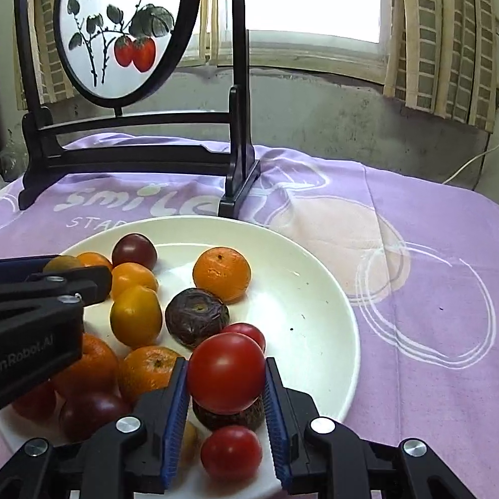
### First claim: the yellow fruit seen at column 136, row 314 is not nearer the camera than the red tomato seen at column 225, row 367. Second claim: the red tomato seen at column 225, row 367 is not nearer the camera than the yellow fruit seen at column 136, row 314. Which is accurate, the first claim or the second claim?
The first claim

### Would a robot be mistaken if it reported that the yellow fruit seen at column 136, row 314 appears left of the red tomato seen at column 225, row 367 in the camera image?
No

### If a robot asked for the rightmost of the yellow fruit seen at column 136, row 314 and the red tomato seen at column 225, row 367 picked the yellow fruit seen at column 136, row 314, did it make a mistake?
Yes

